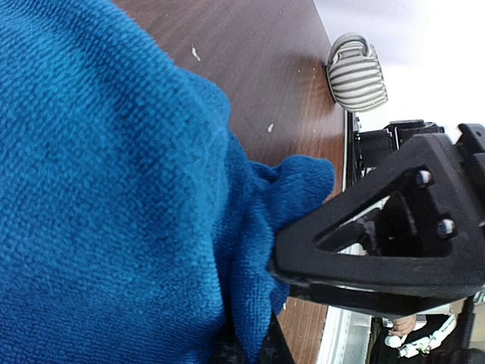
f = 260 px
1. The blue towel at (140,219) sits on which side of the fingers, left or right?
left
2. For pointing straight at the blue towel at (140,219), is the needed shift up or down in the camera frame?
up
